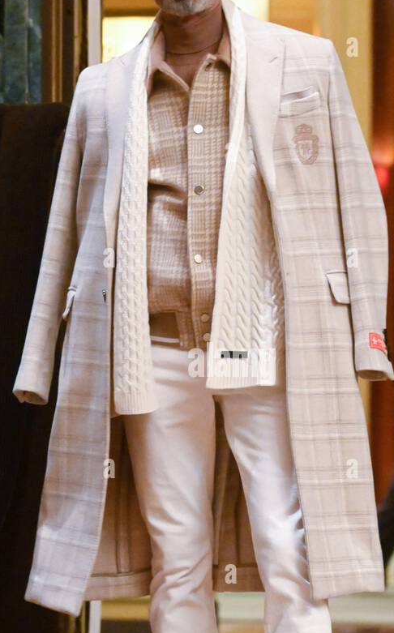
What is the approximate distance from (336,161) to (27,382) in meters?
0.86

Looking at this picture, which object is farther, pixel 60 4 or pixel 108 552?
pixel 60 4

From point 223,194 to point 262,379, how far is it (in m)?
0.41

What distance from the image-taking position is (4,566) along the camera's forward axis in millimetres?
4027

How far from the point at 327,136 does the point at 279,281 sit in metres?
0.35

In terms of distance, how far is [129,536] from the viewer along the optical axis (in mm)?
3785

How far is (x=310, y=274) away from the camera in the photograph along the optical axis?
354 centimetres

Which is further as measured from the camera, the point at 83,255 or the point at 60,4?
the point at 60,4

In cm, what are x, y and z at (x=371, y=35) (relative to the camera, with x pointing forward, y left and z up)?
(966, -104, 167)

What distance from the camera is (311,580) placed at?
3429mm

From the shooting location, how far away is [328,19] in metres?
9.25

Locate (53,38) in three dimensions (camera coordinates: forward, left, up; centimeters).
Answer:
(475, 42, 81)

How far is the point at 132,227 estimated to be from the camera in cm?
358

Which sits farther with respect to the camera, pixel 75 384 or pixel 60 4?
pixel 60 4

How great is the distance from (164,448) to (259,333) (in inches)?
13.4

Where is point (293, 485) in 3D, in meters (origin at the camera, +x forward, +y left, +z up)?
(3.56, -0.21, -0.38)

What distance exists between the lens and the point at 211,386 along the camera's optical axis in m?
3.47

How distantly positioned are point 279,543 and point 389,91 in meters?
6.73

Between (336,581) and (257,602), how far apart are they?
4.56 m

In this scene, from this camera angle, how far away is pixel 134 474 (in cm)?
375

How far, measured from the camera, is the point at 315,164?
11.8 ft
